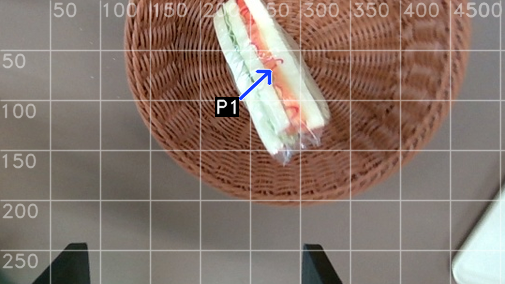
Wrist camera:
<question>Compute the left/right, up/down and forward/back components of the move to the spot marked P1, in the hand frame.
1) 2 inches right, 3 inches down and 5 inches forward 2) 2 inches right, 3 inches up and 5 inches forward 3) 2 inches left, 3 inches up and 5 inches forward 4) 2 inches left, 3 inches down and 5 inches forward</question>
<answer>2</answer>
